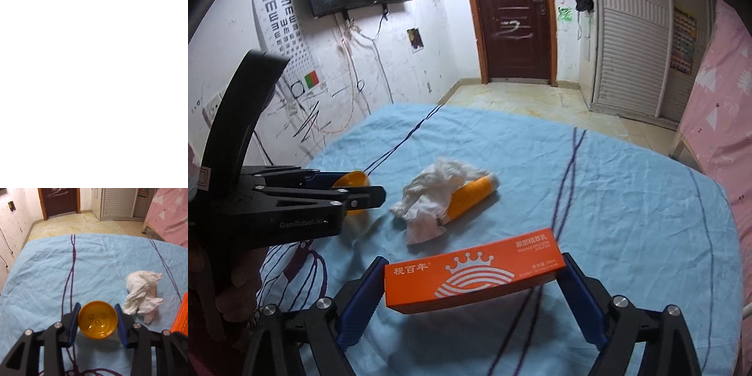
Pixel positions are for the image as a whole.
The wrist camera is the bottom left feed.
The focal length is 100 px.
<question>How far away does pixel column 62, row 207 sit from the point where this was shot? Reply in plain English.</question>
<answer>In camera coordinates, pixel column 62, row 207 has a depth of 180.2 centimetres.</answer>
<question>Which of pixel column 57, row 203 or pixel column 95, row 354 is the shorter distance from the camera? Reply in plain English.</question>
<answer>Of pixel column 57, row 203 and pixel column 95, row 354, nearest the camera position is pixel column 95, row 354.</answer>
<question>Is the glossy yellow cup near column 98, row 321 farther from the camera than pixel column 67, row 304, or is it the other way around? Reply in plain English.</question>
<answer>For the glossy yellow cup near column 98, row 321 versus pixel column 67, row 304, the deeper object is pixel column 67, row 304.</answer>
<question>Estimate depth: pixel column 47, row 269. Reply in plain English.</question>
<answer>Pixel column 47, row 269 is at a depth of 17.1 centimetres.</answer>
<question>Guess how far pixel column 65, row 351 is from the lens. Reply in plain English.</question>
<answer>The depth of pixel column 65, row 351 is 10.3 centimetres.</answer>
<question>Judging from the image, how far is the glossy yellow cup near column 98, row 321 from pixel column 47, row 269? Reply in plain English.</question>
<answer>Between the glossy yellow cup near column 98, row 321 and pixel column 47, row 269, the distance is 12.9 centimetres.</answer>
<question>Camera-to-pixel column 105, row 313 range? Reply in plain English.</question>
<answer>Pixel column 105, row 313 is at a depth of 10.7 centimetres.</answer>
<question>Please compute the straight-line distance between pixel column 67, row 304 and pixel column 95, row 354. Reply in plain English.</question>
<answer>The direct distance between pixel column 67, row 304 and pixel column 95, row 354 works out to 7.9 centimetres.</answer>
